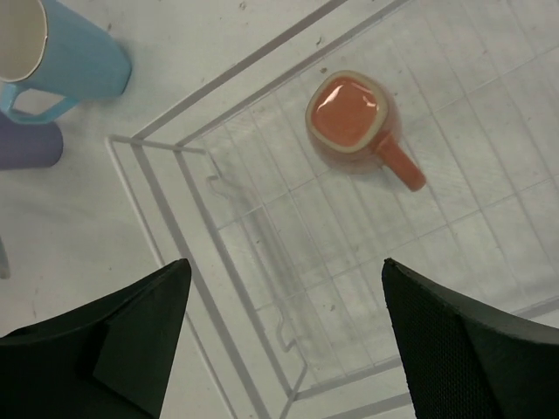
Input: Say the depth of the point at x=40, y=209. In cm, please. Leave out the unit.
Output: 43.6
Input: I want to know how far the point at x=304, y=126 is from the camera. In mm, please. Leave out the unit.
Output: 336
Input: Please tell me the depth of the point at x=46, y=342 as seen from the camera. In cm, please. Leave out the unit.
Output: 6.3
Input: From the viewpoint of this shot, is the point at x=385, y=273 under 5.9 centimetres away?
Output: No
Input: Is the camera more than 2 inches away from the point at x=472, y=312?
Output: Yes
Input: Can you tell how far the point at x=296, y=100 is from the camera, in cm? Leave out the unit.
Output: 33.6
